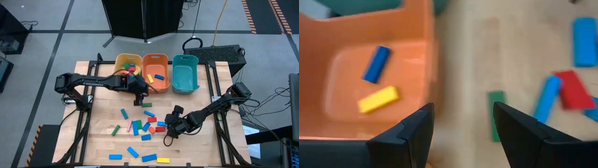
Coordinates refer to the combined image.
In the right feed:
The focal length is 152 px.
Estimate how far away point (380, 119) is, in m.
0.269
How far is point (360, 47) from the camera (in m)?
0.305
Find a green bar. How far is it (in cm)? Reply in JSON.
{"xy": [496, 97], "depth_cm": 22.8}
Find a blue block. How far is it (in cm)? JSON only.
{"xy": [375, 64], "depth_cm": 28.1}
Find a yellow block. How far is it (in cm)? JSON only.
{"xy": [379, 99], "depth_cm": 26.2}
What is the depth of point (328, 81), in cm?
30.4
